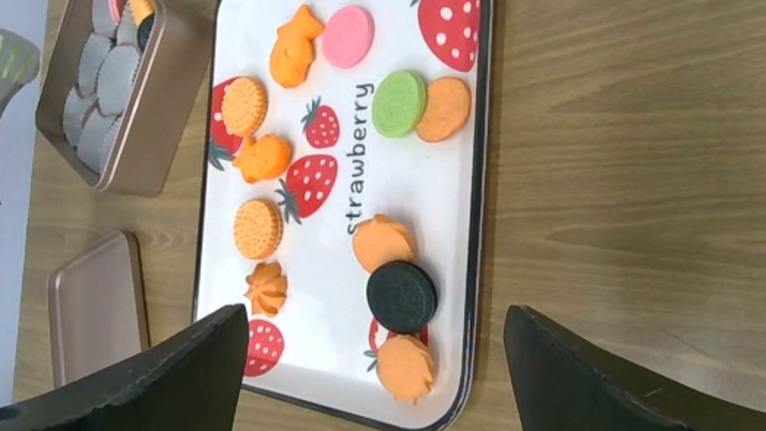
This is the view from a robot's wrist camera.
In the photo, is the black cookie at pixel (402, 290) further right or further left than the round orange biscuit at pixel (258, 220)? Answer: right
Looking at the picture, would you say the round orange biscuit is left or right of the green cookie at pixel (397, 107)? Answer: left
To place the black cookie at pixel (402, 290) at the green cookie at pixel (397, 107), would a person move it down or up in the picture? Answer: up
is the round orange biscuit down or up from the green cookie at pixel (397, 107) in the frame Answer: down
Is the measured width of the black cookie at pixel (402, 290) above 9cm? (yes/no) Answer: no
